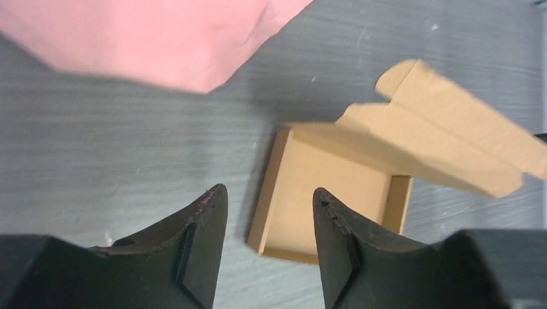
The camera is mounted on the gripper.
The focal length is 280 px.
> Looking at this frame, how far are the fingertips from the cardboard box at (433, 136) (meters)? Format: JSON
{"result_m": 0.144}
